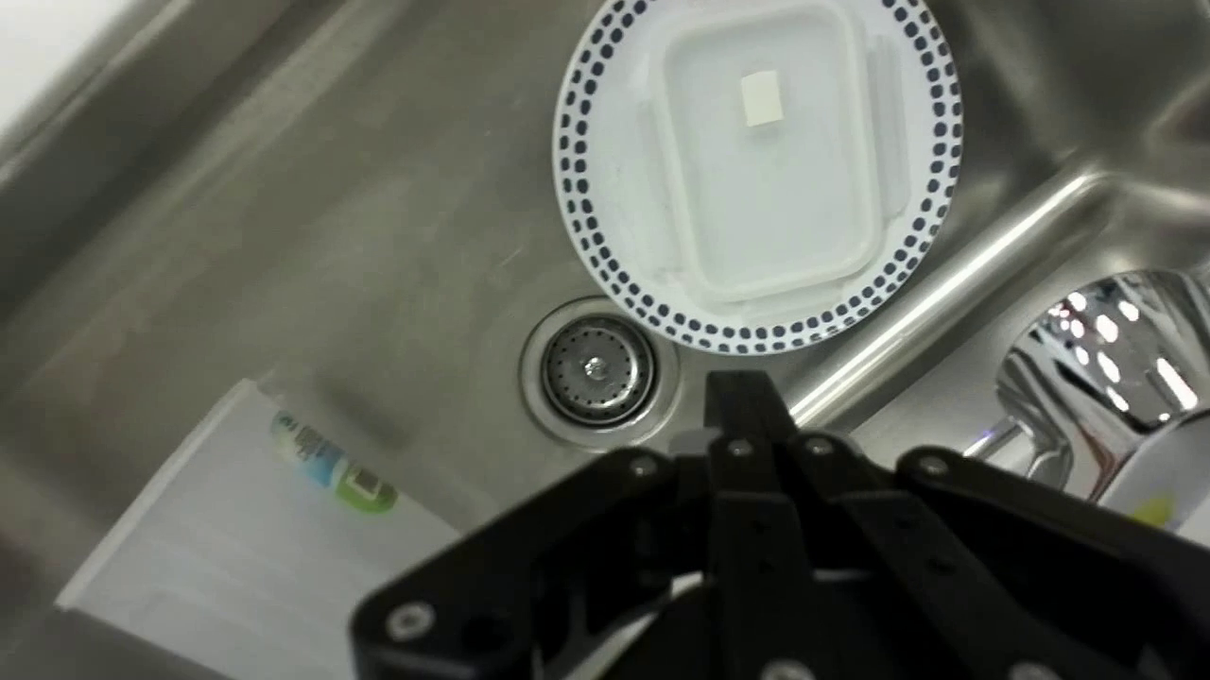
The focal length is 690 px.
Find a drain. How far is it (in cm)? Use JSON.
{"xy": [598, 365], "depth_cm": 49.4}
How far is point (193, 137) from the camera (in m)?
0.405
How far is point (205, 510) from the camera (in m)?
0.393
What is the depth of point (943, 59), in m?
0.442
